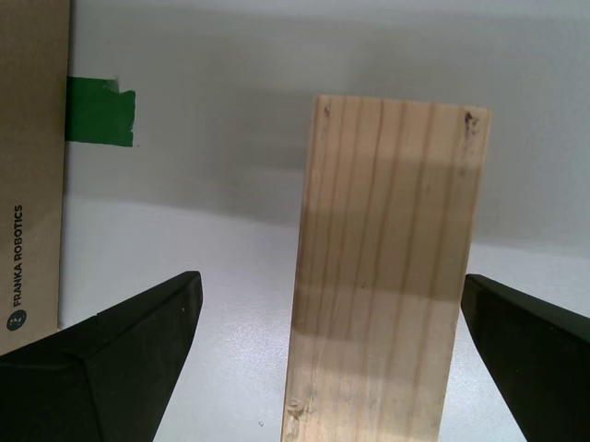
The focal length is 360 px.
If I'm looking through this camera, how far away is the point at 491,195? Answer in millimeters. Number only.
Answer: 133
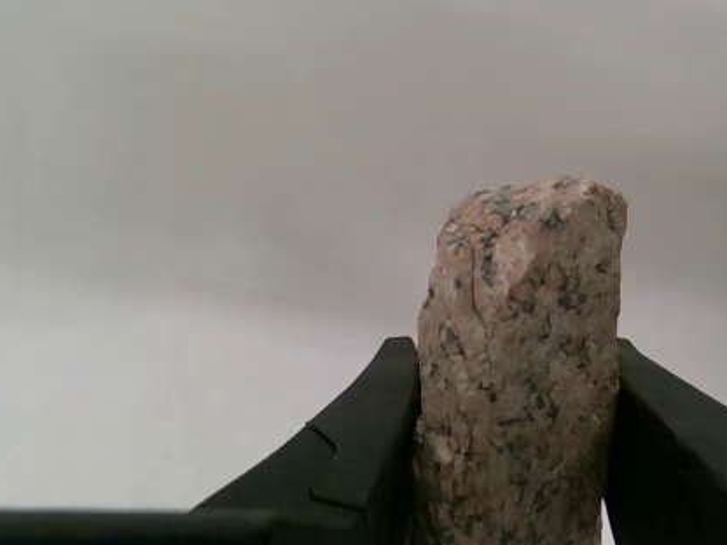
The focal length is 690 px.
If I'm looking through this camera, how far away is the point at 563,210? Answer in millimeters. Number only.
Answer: 73
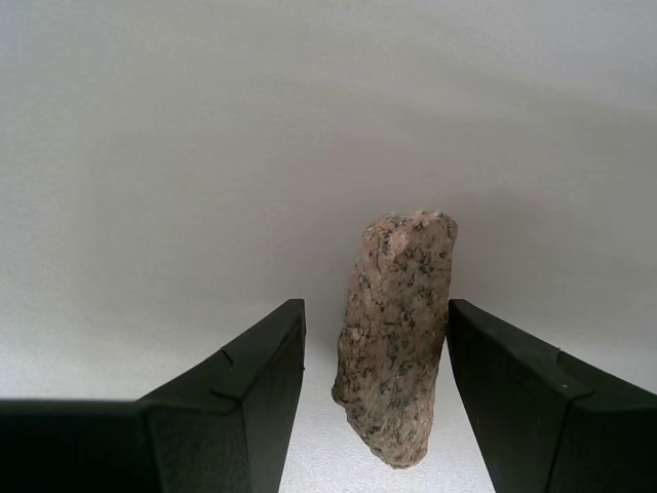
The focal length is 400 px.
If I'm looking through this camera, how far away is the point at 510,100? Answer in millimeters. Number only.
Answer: 126
